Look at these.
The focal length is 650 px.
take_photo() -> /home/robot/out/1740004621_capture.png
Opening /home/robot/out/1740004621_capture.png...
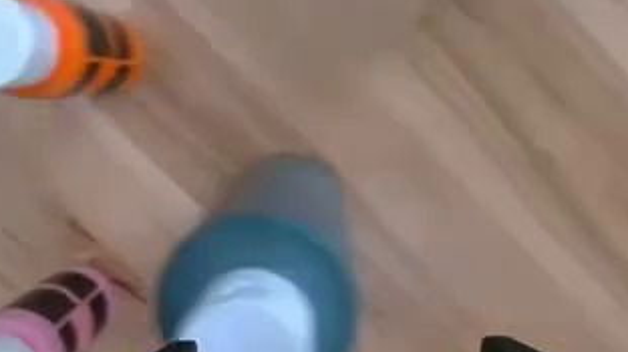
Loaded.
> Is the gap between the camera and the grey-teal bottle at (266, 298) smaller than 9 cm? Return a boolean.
False
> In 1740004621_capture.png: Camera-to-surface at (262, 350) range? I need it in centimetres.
12.3
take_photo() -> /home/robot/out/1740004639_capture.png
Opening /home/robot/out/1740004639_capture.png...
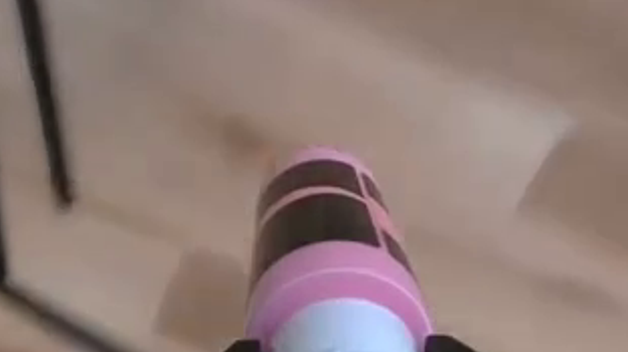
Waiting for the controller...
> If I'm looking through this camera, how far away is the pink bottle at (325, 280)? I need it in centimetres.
10.3
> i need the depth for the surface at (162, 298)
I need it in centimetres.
23.7
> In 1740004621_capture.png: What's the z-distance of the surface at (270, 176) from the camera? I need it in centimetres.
24.1
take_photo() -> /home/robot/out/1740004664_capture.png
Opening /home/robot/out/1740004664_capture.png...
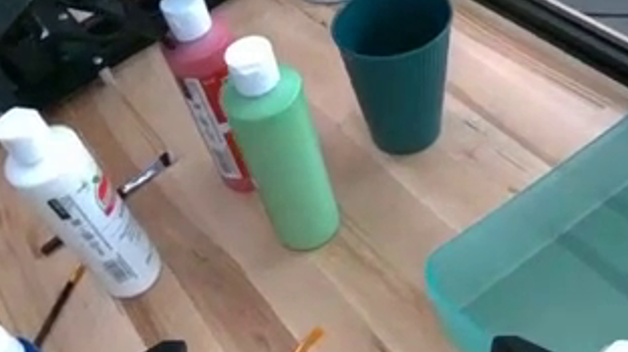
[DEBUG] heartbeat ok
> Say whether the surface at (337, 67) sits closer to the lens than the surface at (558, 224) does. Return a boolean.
False
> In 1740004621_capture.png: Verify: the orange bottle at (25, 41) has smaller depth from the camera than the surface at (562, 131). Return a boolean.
True
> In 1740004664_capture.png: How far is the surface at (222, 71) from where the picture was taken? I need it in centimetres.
44.0
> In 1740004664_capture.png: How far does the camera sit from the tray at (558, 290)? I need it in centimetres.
41.4
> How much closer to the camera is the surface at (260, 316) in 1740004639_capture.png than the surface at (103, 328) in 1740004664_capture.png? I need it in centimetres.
36.1
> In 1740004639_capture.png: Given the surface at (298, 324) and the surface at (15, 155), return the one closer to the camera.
surface at (298, 324)
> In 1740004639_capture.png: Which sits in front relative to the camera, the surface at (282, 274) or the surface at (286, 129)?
surface at (282, 274)
